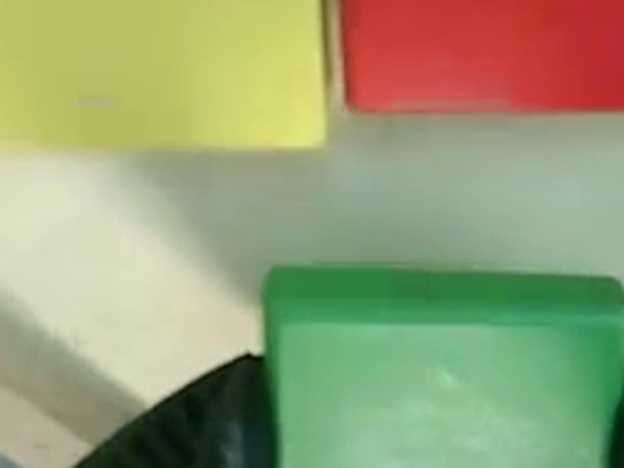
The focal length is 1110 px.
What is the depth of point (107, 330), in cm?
13.2
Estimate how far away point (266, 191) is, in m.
0.12
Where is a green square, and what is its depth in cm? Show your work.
Location: (449, 437)
Edges: (270, 419), (612, 436)
Apparent span = √((612 − 270)² + (436 − 419)²) = 342 px
Real span ≈ 3.4 cm
Distance = focal length × real span ÷ apparent span = 1110 × 3.4 ÷ 342 = 11.0 cm
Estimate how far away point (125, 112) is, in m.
0.11
